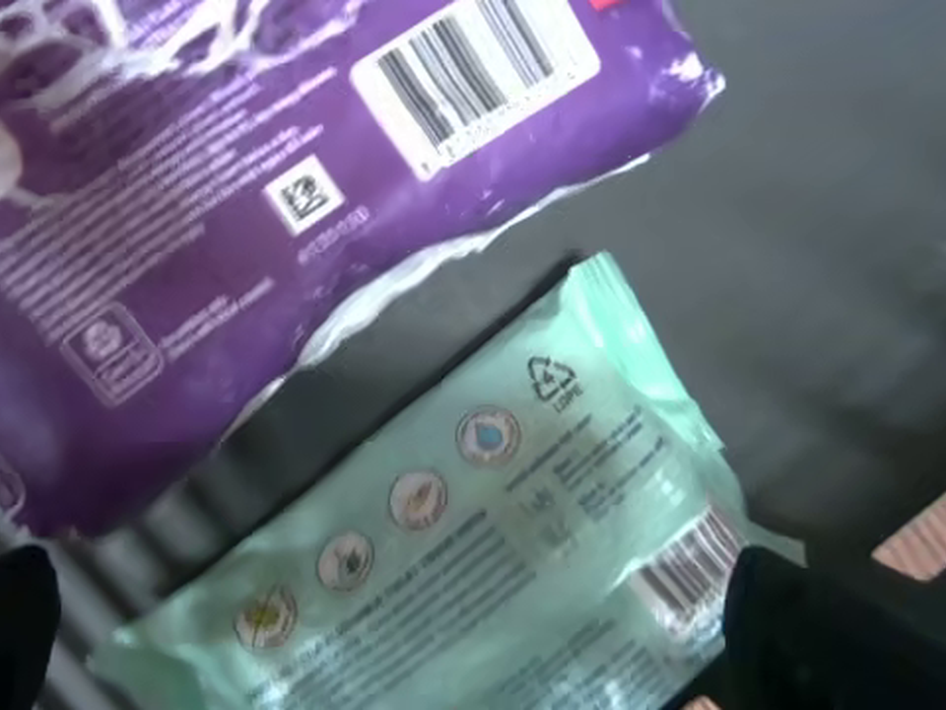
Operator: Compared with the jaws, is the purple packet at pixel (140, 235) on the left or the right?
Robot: left
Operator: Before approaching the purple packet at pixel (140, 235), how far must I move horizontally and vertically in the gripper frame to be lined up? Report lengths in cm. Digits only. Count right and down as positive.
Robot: [-3.2, -4.9]
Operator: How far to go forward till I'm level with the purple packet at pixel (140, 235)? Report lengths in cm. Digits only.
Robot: 1.4
